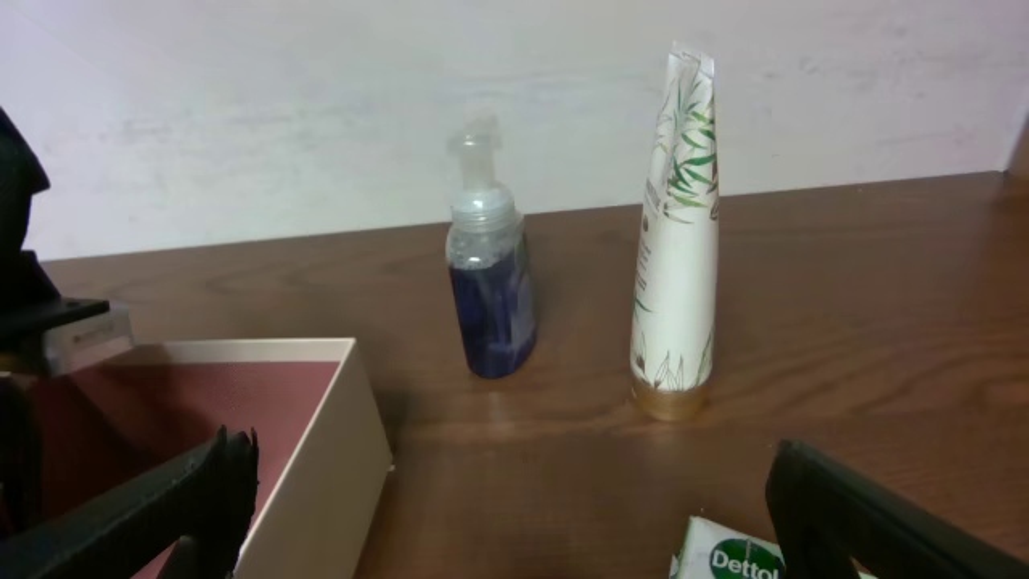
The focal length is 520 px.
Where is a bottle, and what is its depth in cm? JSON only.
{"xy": [487, 254], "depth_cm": 32.6}
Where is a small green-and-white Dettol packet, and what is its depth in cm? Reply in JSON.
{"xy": [724, 554], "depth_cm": 21.6}
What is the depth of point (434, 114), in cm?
53.8
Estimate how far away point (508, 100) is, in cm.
53.0
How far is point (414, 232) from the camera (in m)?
0.60
